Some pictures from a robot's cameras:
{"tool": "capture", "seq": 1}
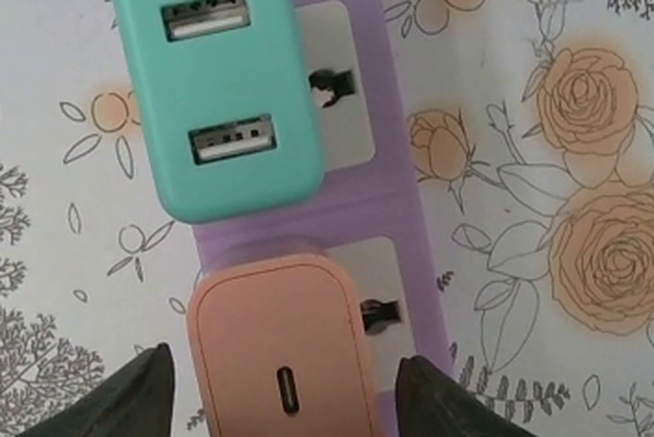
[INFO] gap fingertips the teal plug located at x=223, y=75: 65mm.
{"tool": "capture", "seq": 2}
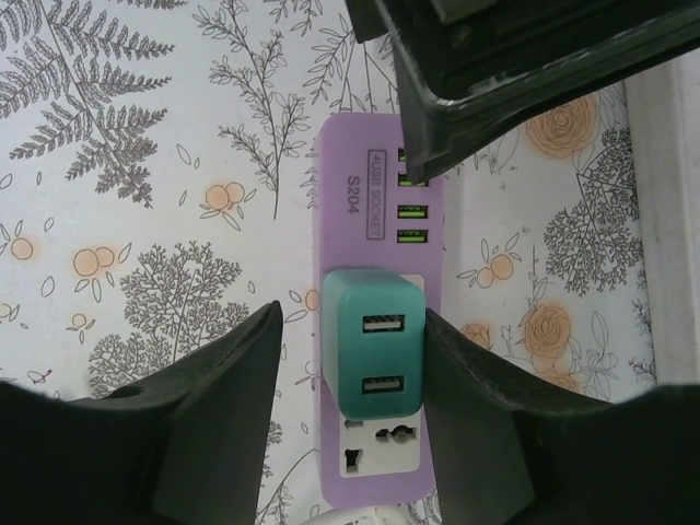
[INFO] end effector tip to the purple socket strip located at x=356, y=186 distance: 49mm.
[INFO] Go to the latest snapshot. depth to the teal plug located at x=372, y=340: 122mm.
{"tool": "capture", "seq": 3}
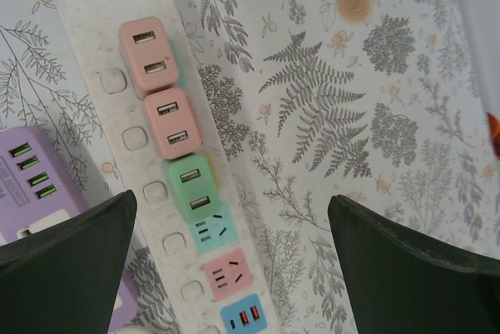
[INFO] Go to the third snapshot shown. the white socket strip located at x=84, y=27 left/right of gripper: Left.
